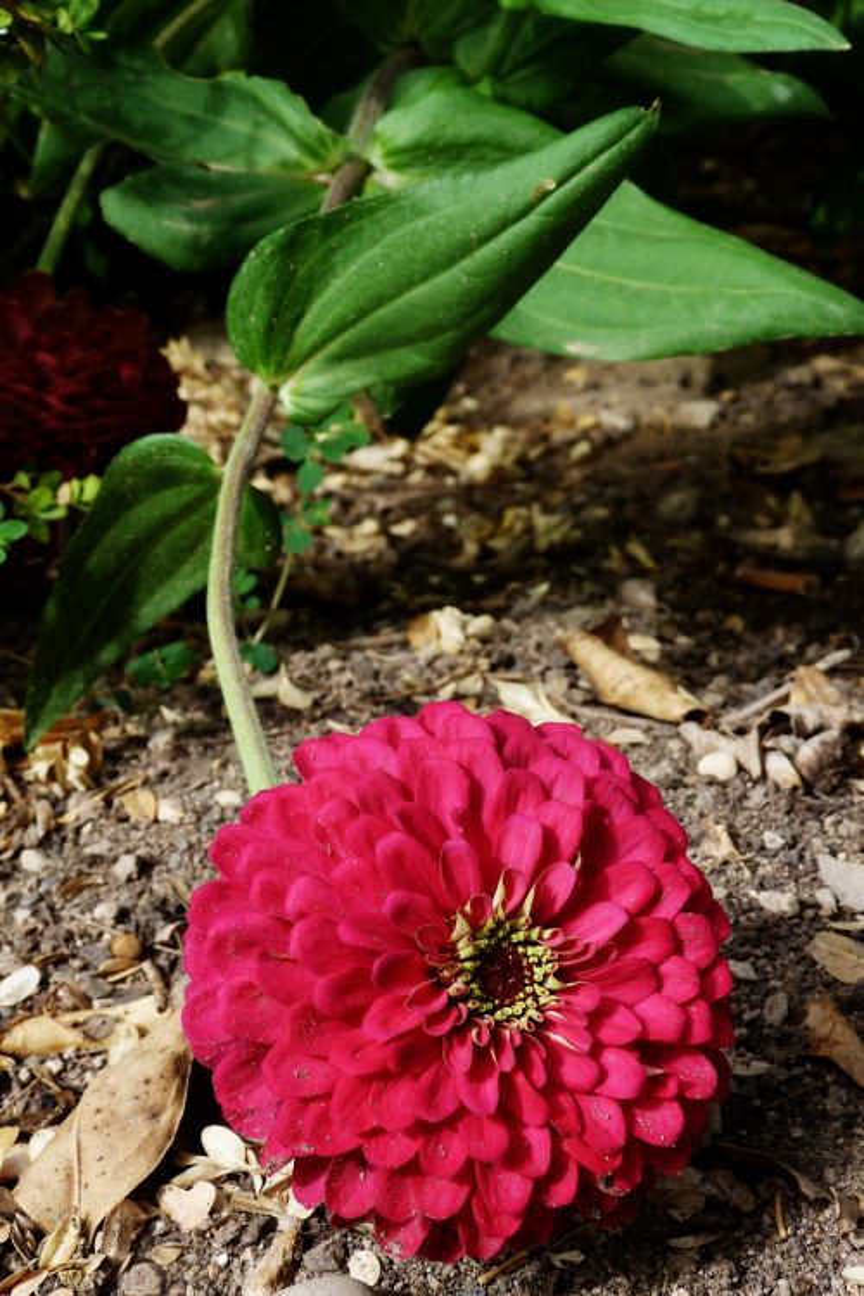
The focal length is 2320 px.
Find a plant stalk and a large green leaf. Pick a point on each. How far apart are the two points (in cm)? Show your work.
Plant stalk: pixel (244, 469), depth ≈ 45.0 cm
Large green leaf: pixel (415, 268), depth ≈ 42.7 cm
Offset in the image plane ≈ 4.8 cm
Depth offset = 45.0 - 42.7 = 2.3 cm
Straight-line distance = √(offset in the image plane² + depth offset²) = √(4.8² + 2.3²) = 5.3 cm
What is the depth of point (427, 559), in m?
0.546
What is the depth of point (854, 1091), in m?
0.386
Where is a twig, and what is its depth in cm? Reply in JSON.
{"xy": [778, 693], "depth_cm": 47.6}
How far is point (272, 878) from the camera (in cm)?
34.0
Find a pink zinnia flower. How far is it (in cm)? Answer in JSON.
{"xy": [463, 978], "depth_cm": 33.7}
